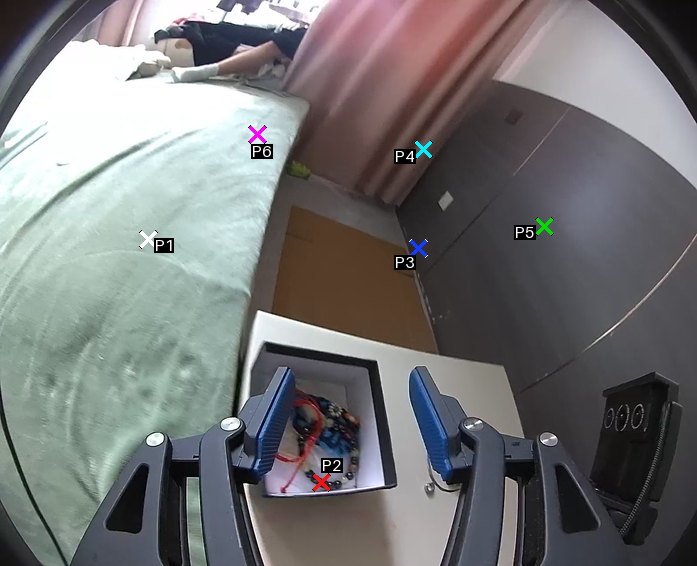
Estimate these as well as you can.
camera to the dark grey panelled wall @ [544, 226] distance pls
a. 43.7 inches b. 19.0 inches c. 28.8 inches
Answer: c.
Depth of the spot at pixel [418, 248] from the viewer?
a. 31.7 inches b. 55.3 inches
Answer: b.
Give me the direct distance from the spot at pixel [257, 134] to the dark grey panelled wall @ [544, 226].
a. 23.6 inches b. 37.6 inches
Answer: b.
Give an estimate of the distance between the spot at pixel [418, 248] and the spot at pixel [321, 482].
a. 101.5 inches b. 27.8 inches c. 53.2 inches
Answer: c.
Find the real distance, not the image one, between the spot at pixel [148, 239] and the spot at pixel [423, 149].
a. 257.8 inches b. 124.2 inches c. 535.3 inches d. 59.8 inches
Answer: d.
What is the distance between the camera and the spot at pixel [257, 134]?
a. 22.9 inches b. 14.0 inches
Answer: a.
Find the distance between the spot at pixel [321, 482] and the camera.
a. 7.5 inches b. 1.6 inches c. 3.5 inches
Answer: a.
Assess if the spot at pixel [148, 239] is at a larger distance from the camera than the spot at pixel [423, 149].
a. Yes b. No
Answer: b.
